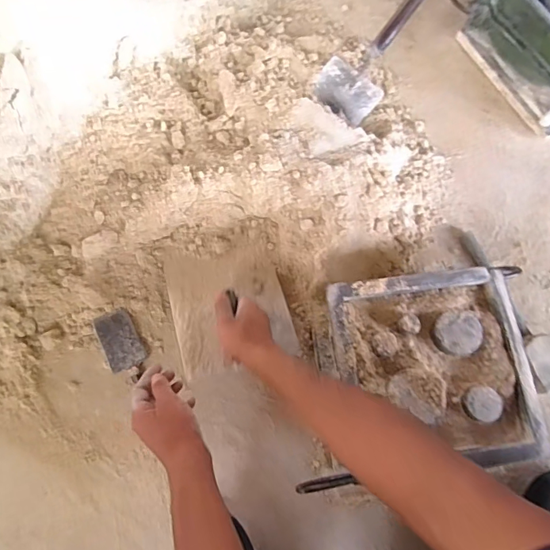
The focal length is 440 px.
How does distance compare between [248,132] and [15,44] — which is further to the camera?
[248,132]

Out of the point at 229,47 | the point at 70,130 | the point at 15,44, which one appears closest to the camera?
the point at 15,44

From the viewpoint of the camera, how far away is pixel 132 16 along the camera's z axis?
66.7 centimetres

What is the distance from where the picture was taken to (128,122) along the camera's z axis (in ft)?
2.181

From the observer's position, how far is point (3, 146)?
58.3 cm

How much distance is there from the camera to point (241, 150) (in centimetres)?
65.7

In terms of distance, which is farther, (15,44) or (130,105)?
(130,105)

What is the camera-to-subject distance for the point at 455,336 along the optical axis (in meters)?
0.566

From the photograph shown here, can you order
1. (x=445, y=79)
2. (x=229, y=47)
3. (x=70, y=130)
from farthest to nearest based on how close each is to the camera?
(x=445, y=79) → (x=229, y=47) → (x=70, y=130)

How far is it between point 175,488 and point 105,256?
14.37 inches

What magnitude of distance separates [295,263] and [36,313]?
397mm

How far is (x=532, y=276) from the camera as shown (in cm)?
72.8

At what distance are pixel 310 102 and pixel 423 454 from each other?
53.5cm

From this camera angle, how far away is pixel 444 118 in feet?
2.573

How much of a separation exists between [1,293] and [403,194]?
63.2 centimetres

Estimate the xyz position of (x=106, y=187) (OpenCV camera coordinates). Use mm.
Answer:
(-259, -133, 661)

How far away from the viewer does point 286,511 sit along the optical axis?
2.014 ft

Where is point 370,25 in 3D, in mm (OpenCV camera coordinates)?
(173, -457, 826)

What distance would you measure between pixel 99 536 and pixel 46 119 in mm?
590

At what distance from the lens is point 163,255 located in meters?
0.675

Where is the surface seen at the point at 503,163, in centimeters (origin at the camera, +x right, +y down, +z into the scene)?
(38.5, -18.8, 76.4)

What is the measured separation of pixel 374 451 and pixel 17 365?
0.519 m

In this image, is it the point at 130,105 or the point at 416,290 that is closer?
the point at 416,290
